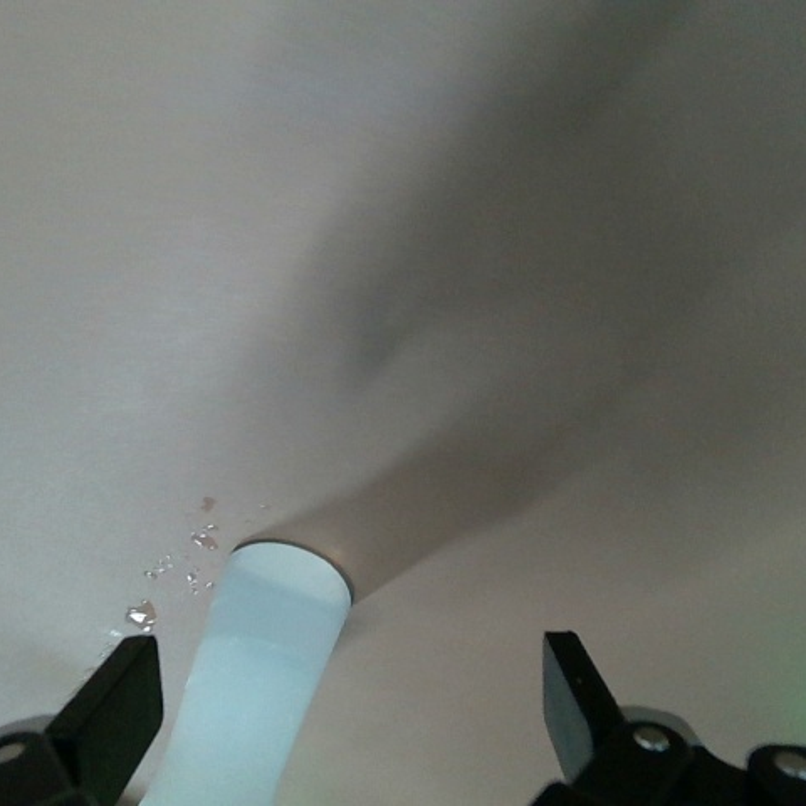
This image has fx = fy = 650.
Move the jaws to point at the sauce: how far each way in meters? 0.047 meters left; 0.064 meters down
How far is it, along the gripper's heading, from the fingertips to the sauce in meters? 0.107 meters
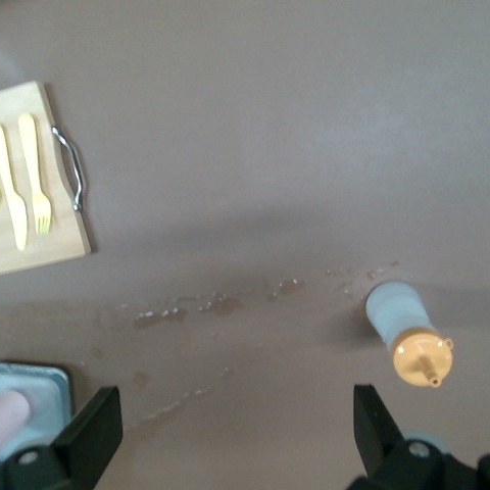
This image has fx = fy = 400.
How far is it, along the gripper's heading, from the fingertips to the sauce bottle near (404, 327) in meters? 0.219 meters
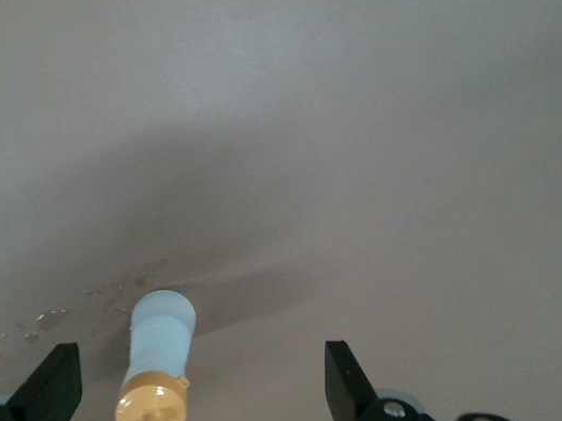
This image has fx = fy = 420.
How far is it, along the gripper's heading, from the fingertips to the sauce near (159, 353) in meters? 0.166 meters
